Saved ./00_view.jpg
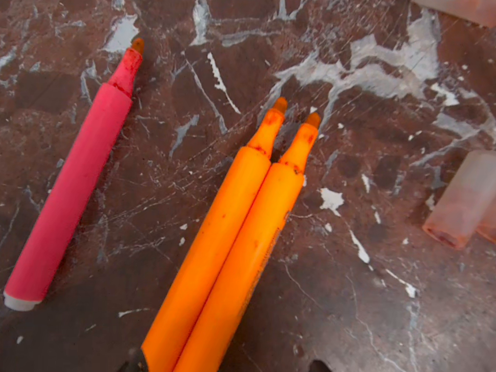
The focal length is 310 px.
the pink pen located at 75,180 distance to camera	0.128 meters
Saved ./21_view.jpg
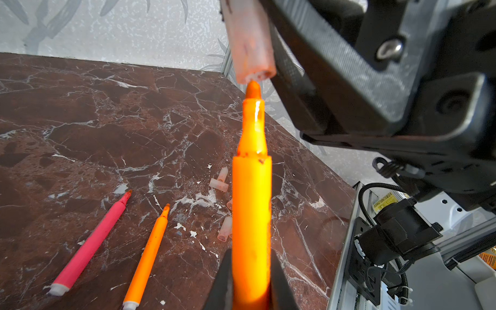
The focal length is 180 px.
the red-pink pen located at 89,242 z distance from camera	0.208 meters
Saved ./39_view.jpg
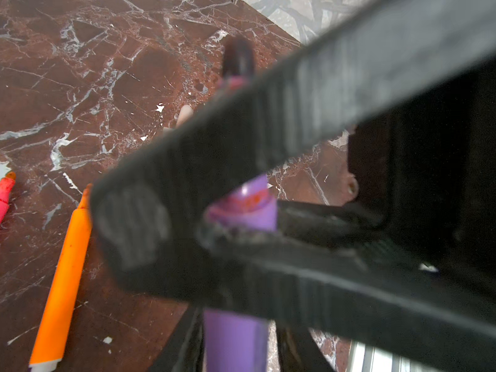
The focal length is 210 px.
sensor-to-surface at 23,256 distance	0.149 meters
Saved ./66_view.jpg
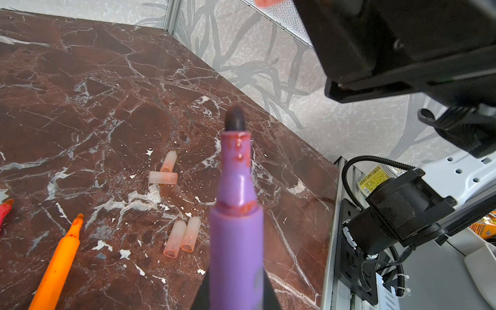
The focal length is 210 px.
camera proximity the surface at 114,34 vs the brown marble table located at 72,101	the brown marble table located at 72,101
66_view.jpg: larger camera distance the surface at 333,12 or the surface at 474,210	the surface at 474,210
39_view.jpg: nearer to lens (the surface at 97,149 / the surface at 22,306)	the surface at 22,306
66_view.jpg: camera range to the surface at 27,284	0.154 meters
